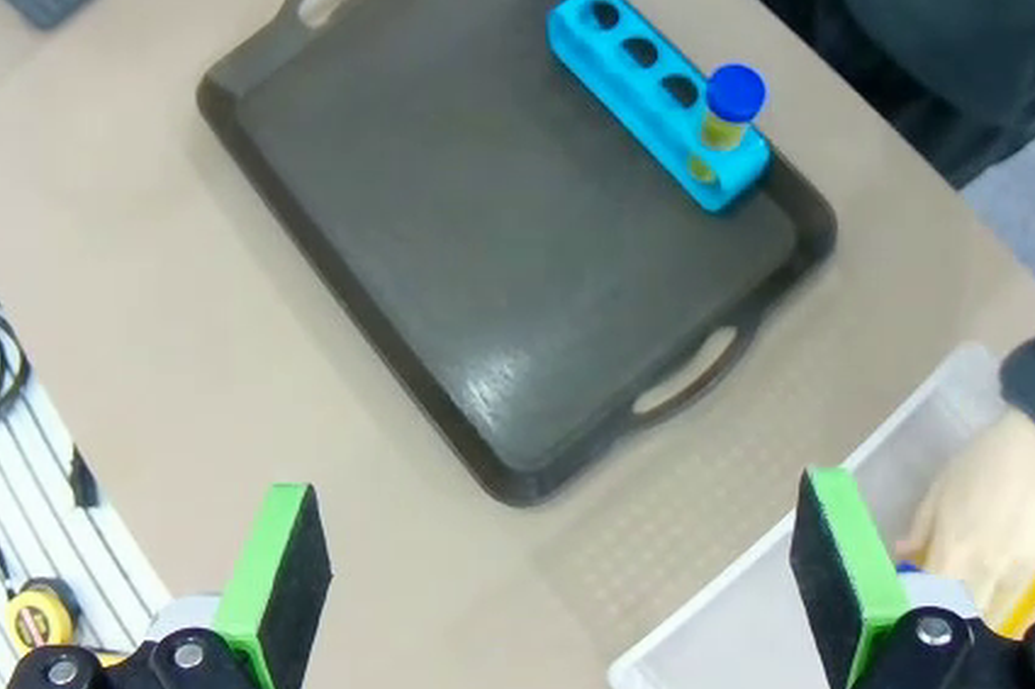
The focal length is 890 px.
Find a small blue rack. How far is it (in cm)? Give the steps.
Position in the image: (619, 57)
Endpoints: (567, 1), (746, 187)
Apparent size = √((746 - 567)² + (187 - 1)²) = 258 px
True size ≈ 17.3 cm
Distance = focal length · true size / apparent size = 890 · 17.3 / 258 = 59.7 cm
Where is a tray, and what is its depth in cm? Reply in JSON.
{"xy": [515, 254], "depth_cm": 58.5}
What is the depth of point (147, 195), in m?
0.618
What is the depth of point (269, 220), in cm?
60.7
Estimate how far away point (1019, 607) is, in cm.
46.9
